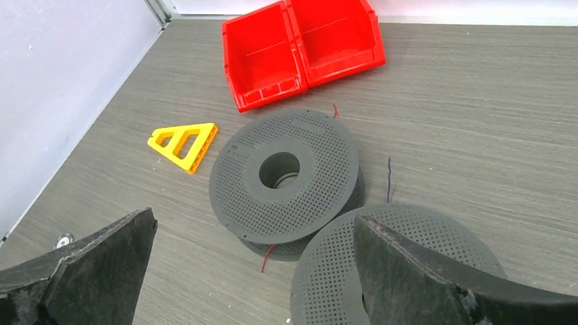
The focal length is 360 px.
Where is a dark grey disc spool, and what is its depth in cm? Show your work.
Position in the image: (277, 160)
Endpoints: (227, 228), (346, 129)
Size in pixels = sqrt((346 - 227)**2 + (228 - 129)**2) = 155 px
Actual size ~ 19.4 cm
Distance = focal length * actual size / size in pixels = 360 * 19.4 / 155 = 45.1 cm
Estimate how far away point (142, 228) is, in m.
0.14
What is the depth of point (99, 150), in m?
0.72
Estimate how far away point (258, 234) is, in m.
0.42
